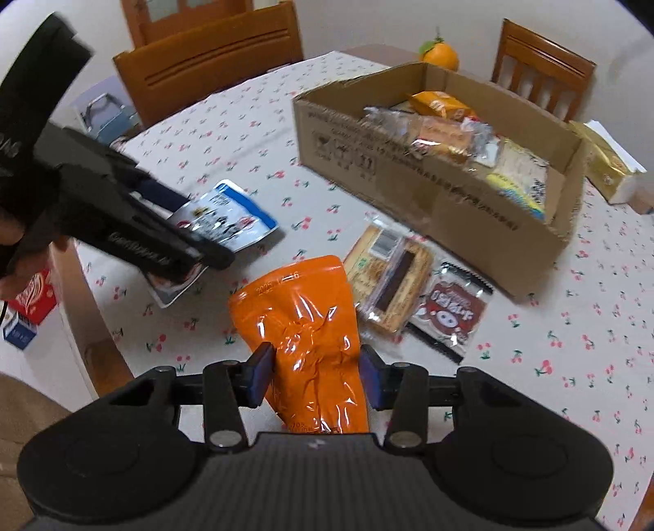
Input: Is the spot at x=70, y=209 more distant from the camera than 8 in? Yes or no?
Output: No.
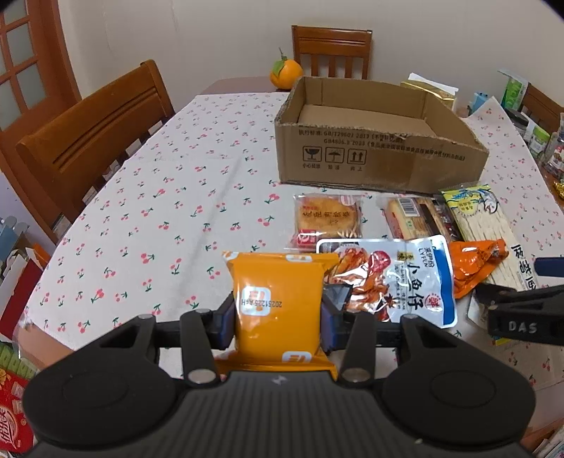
Input: Is the spot at x=353, y=222 more distant from the camera than 20 in? Yes or no?
Output: No.
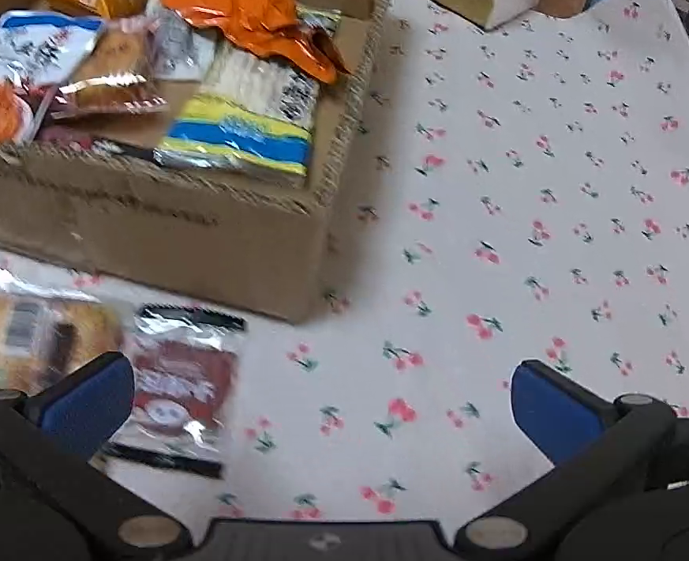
Input: Is the spot at x=521, y=415 more distant from the camera than 2 in? Yes or no?
Output: Yes.
